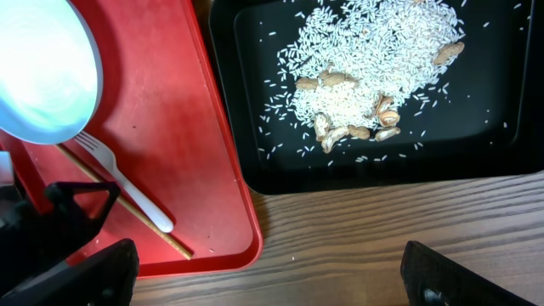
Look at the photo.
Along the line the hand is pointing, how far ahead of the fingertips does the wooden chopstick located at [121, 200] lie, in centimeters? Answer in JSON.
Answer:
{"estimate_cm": 22.2}
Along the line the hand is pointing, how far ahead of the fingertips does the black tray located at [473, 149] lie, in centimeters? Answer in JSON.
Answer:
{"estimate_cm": 17.0}
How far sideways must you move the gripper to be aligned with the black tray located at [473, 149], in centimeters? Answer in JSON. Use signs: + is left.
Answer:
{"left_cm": -19.4}
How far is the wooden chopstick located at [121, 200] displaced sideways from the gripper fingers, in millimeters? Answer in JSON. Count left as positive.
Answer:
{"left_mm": 191}
